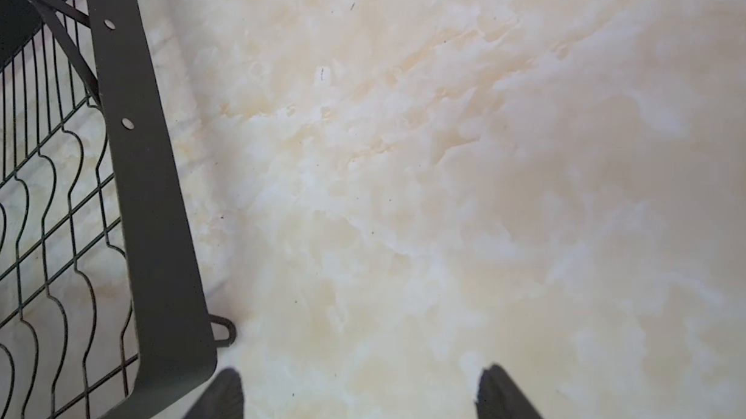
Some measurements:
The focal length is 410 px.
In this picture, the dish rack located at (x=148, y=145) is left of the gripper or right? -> left
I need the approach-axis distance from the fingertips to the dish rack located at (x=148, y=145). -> 18.0 cm
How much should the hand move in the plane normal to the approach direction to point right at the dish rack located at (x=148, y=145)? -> 13.7 cm left, 2.4 cm down
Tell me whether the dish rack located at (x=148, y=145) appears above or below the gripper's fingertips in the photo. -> above
